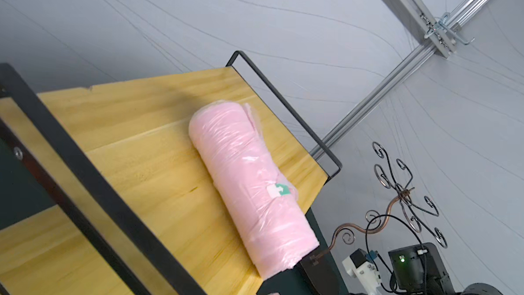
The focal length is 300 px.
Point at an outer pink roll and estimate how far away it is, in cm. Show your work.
Location: (257, 192)
Edge pixels: (213, 103), (293, 265)
Span in pixels = √((293 − 213)² + (265 − 103)²) = 181 px
Real span ≈ 13.1 cm
Distance from the camera = focal length × real span / span in pixels = 300 × 13.1 / 181 = 21.7 cm
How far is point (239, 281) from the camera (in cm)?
21.3
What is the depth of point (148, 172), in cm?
21.7
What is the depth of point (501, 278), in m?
0.662
